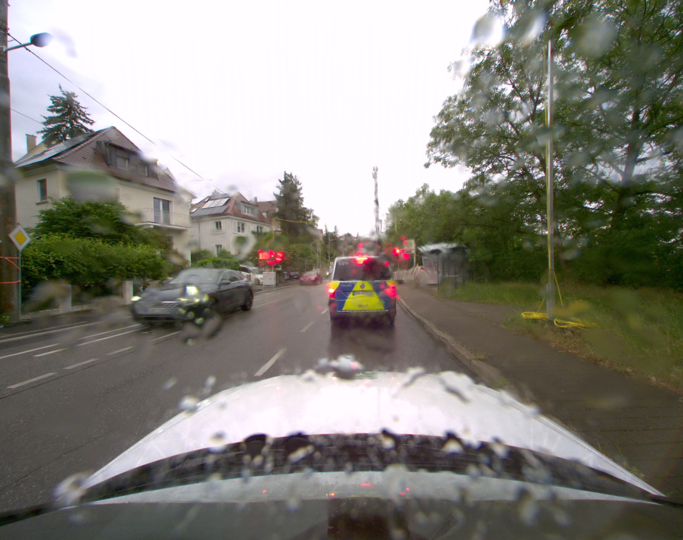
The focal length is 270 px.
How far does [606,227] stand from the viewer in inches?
409

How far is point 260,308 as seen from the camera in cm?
1111

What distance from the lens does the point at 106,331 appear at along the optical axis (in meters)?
7.18

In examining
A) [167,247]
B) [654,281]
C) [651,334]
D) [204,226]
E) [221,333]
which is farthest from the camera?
[204,226]

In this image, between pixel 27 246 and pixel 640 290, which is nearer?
pixel 27 246

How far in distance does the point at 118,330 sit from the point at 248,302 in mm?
3996

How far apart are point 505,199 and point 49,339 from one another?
15.1m

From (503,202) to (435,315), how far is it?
6531 millimetres

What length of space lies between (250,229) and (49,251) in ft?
97.5

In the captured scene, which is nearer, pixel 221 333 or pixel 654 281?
pixel 221 333

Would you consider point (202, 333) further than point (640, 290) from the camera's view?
No

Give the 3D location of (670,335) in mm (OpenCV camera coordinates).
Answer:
(5067, 988, 3960)

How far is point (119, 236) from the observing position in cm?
1490

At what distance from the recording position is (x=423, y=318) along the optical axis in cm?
759

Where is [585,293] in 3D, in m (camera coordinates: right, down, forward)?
(9.36, 0.90, 9.98)

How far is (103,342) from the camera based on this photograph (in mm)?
6025

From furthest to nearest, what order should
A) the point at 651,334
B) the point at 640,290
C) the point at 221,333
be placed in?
1. the point at 640,290
2. the point at 221,333
3. the point at 651,334

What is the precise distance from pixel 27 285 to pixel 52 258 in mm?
1047

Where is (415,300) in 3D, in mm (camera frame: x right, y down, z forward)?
(3396, 1346, 12125)

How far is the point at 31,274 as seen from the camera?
351 inches

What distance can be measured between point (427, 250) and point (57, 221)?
66.8 feet

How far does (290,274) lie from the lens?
36.8 m

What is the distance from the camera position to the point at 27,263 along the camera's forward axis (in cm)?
872
